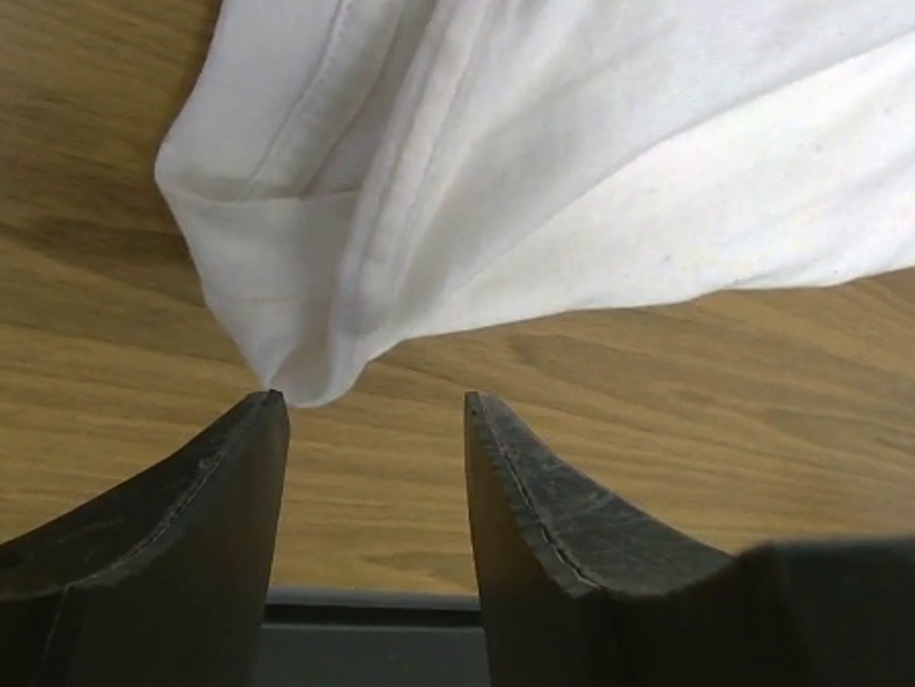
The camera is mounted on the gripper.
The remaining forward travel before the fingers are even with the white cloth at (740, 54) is 43mm.
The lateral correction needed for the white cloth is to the right.
